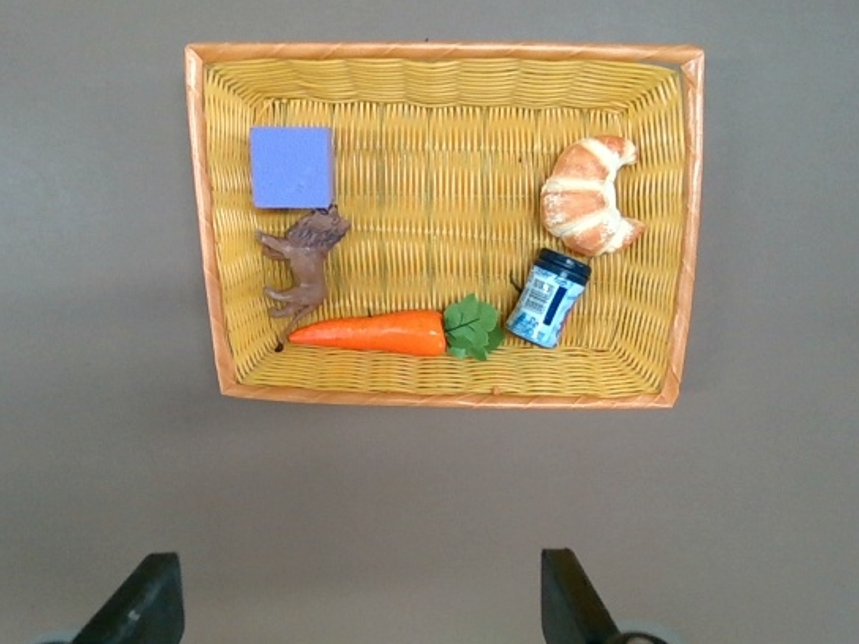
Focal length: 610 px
- Tell me the sideways offset of the croissant relative to the end effector. Measure in centimeters.
- 15.7 cm to the right.
- How far do I need to slide sideways to line up with the yellow basket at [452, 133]? Measure in centimeters.
- 5.5 cm to the right.
- For alignment with the carrot at [412, 333], would you move the gripper left or right?
- Right.
- lateral/vertical alignment correction for the purple cube
Measure in centimeters.
- 7.3 cm to the left; 16.1 cm up.
